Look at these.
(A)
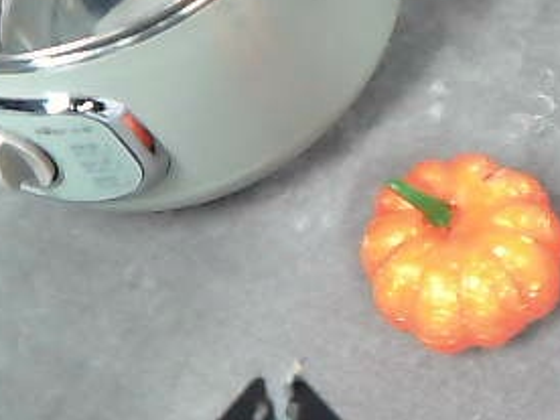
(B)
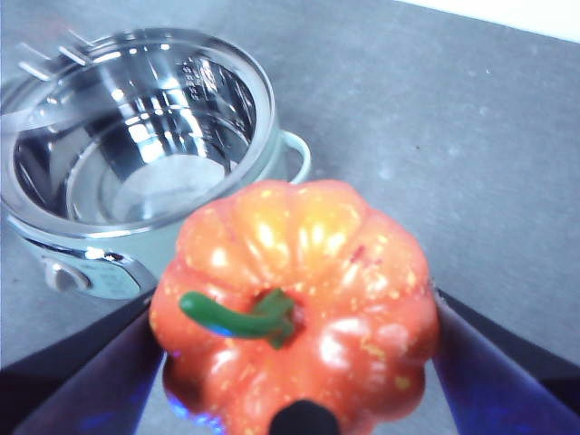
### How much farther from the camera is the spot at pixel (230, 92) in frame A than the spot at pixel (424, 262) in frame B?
0.281 meters

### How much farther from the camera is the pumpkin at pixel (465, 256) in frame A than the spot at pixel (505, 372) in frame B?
0.289 meters

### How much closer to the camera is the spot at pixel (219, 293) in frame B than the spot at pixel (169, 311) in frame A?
0.353 meters

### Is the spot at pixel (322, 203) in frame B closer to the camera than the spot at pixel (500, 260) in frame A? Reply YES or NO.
YES

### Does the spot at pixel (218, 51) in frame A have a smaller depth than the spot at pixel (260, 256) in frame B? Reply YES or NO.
NO

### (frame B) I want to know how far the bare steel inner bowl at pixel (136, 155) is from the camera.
0.461 meters

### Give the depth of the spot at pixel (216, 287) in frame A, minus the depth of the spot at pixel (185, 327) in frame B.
0.354 meters

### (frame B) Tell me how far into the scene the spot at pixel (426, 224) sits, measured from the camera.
0.438 meters

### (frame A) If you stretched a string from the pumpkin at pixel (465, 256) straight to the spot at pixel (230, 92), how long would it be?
0.118 meters

